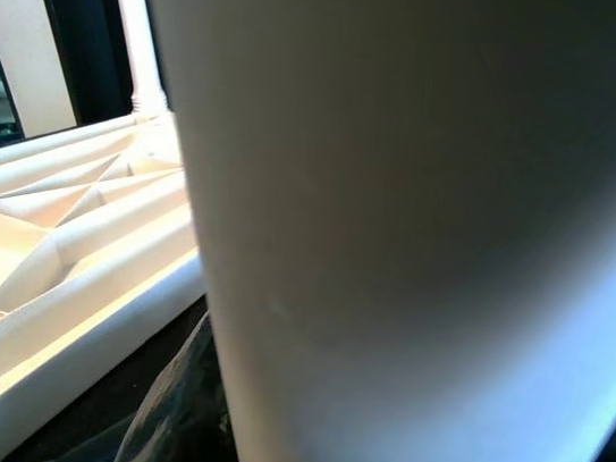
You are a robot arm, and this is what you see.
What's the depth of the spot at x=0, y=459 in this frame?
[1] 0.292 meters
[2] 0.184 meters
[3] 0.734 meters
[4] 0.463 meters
2
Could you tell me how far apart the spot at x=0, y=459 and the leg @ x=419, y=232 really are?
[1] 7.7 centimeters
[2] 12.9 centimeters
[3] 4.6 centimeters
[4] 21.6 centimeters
4
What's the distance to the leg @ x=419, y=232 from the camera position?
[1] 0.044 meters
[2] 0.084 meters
1
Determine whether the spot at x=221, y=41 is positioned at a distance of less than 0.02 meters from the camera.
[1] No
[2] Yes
1
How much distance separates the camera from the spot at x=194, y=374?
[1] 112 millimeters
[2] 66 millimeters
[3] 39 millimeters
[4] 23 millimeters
2
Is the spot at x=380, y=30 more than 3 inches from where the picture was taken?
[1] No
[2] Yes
1
